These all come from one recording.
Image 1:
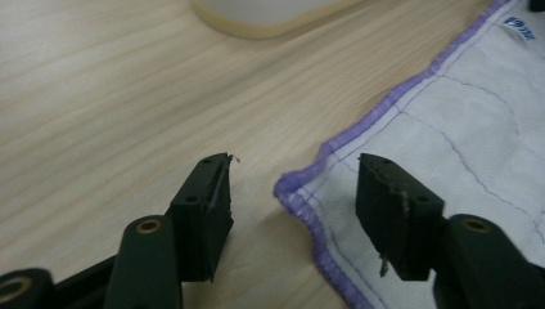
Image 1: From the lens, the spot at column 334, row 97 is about 14 centimeters away.
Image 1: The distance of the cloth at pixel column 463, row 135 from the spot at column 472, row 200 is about 4 centimeters.
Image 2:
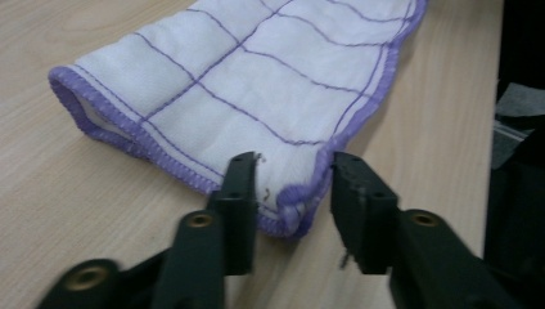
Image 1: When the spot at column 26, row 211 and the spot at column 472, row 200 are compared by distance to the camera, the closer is the spot at column 26, row 211.
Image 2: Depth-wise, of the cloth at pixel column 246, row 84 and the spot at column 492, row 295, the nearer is the spot at column 492, row 295.
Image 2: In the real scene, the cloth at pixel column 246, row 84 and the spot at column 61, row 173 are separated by 9 centimeters, point to point.
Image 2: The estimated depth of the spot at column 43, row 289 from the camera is 10 centimeters.
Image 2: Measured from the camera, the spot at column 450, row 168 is 15 centimeters away.
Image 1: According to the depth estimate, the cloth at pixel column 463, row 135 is 14 centimeters from the camera.
